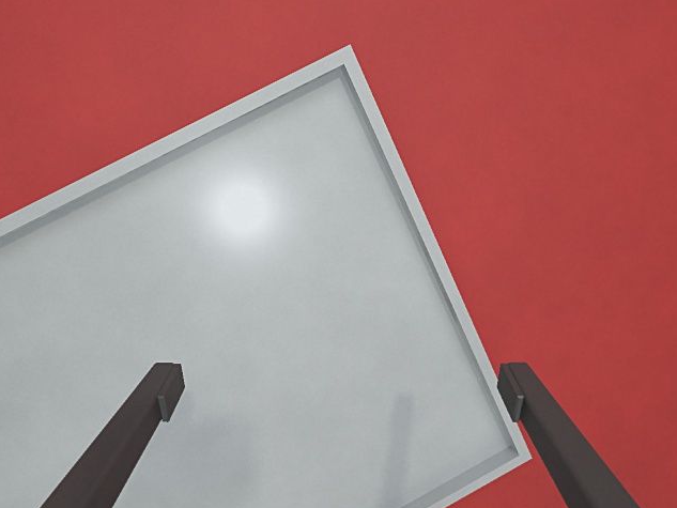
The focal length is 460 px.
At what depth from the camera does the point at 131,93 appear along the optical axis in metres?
0.208

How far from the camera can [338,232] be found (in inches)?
9.24

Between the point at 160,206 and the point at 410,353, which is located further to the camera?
the point at 410,353

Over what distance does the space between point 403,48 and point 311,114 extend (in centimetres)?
5.5

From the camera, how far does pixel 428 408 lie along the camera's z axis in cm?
26.5

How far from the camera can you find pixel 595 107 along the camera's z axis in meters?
0.247

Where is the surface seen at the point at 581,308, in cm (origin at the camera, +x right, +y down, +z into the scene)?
(14.2, 3.2, 27.2)

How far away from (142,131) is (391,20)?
127 millimetres

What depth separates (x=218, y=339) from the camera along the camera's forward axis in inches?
9.28

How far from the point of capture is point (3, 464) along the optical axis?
231 mm

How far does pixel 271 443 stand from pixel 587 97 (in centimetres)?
25.1

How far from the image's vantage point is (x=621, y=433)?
0.975 feet

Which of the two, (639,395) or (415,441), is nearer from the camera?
(415,441)

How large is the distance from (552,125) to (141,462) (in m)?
0.279

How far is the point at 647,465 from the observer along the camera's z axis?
307 millimetres

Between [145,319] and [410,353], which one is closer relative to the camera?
[145,319]

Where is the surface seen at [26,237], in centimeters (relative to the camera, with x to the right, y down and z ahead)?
(-14.1, -0.7, 21.1)
